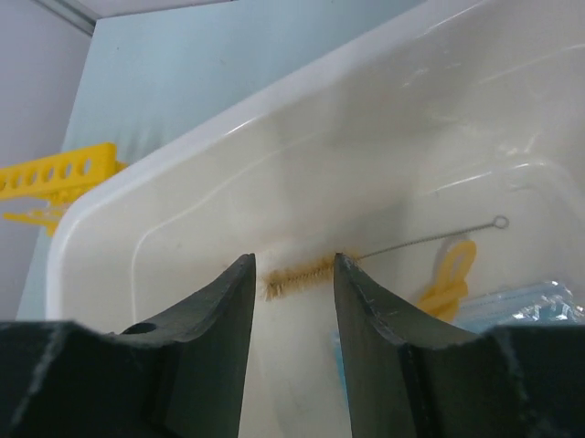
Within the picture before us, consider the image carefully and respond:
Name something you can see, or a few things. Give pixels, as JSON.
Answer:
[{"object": "thin wire brush", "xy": [300, 274]}]

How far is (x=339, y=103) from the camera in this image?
0.167 metres

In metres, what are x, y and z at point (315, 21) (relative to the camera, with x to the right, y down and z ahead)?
(0.020, -0.210, 0.371)

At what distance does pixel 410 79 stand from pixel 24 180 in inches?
17.55

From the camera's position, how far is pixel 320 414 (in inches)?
11.98

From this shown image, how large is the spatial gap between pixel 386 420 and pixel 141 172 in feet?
0.558

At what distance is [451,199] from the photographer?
11.15 inches

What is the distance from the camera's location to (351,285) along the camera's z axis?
4.18 inches

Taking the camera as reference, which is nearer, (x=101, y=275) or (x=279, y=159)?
(x=279, y=159)

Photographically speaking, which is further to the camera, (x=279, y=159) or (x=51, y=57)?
(x=51, y=57)

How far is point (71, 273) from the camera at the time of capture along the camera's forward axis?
21.3 centimetres

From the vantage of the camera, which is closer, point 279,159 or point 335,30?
point 279,159

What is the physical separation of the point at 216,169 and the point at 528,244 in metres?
0.225

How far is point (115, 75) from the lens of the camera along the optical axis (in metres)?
0.512

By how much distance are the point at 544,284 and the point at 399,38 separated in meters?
0.207

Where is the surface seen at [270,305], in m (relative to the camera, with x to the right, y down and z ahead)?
(-0.025, 0.079, 0.337)

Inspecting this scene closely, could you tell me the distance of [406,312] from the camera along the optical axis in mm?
86

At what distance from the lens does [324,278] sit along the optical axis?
0.317 m
